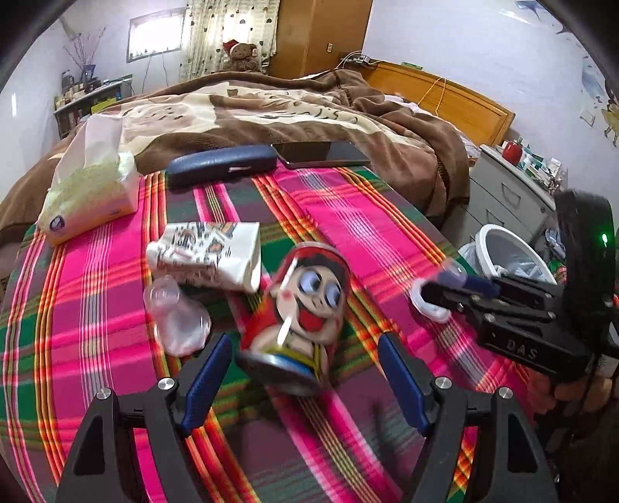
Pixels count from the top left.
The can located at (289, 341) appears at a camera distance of 10.8 cm.
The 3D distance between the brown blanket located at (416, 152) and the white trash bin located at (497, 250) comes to 51.2 cm.
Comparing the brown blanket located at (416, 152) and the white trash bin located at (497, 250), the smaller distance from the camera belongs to the white trash bin.
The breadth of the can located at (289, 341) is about 4.6 cm.
